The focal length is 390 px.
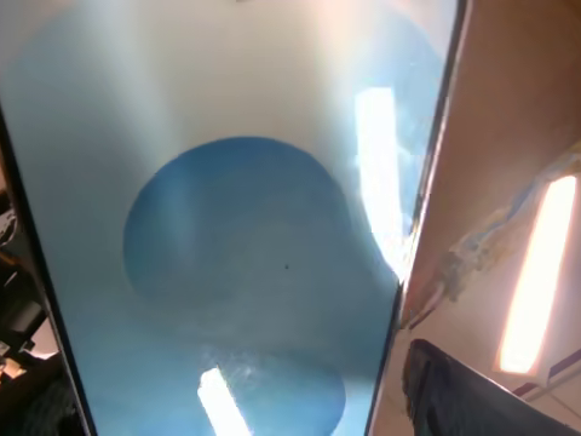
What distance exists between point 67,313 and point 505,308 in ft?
9.454

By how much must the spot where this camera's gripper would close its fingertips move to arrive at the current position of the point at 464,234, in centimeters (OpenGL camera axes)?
(41.9, -0.5, -87.4)

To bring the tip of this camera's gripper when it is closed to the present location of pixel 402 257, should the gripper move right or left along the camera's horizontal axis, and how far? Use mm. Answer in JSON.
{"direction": "right", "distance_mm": 31}

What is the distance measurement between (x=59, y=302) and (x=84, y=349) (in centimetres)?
1.1

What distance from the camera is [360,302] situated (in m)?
0.079

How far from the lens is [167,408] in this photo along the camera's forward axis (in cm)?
8.1

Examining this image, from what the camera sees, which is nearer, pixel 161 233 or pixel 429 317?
pixel 161 233

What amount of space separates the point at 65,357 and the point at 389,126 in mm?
72

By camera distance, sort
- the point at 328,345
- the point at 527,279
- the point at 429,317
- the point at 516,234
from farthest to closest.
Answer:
the point at 429,317, the point at 516,234, the point at 527,279, the point at 328,345

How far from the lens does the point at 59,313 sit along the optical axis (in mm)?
66

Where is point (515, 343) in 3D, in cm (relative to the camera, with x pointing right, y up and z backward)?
(116.4, -65.4, -213.8)

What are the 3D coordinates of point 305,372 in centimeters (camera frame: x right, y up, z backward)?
(0.3, -3.3, -8.4)

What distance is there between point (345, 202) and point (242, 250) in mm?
20

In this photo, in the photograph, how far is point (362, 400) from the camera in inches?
3.50

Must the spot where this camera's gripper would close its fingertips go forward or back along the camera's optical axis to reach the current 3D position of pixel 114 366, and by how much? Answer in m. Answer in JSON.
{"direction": "back", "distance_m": 0.021}

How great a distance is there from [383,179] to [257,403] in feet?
0.179

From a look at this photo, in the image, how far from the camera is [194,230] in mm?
67

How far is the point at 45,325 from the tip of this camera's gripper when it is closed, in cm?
44.4

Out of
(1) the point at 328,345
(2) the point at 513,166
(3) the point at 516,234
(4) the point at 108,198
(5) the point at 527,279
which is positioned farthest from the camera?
(3) the point at 516,234

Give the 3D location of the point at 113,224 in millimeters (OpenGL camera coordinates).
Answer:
(-29, -1, -63)

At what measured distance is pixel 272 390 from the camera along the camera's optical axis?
84mm

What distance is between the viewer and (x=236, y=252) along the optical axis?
0.070m

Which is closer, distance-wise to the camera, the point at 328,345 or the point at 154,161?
the point at 154,161

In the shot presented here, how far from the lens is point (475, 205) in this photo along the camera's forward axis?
0.937 m

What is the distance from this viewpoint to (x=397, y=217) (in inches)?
2.91

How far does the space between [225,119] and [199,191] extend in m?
0.013

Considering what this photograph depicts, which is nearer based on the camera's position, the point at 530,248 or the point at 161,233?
the point at 161,233
